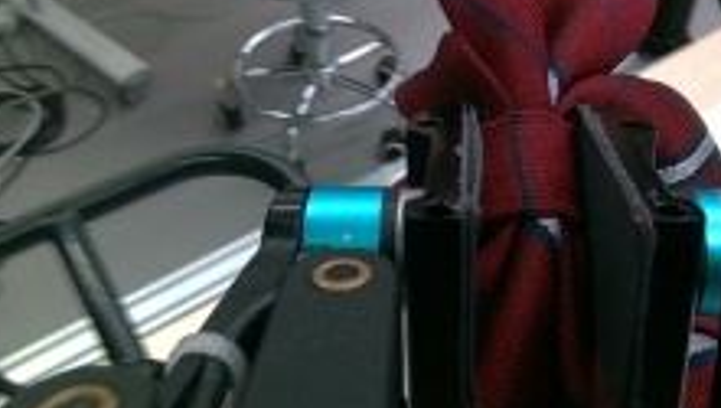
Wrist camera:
Q1. Of the surface at column 60, row 8 and the surface at column 663, row 282, which one is farther from the camera?
A1. the surface at column 60, row 8

Q2. need distance the surface at column 327, row 99 to the surface at column 197, row 99
A rough figure will do. Say it as you would aloud.
A2. twenty-nine centimetres

Q3. Give me the range from the camera to the surface at column 569, row 168. A rough figure will do. Say it as you would aloud.
A3. ten centimetres

Q4. How much distance separates the camera from the surface at column 197, row 99? A rough figure will do. Say it as you would aloud.
A4. one hundred fifty-five centimetres

Q5. Which is the closer of the two, the surface at column 442, row 171 or the surface at column 27, row 79?
A5. the surface at column 442, row 171

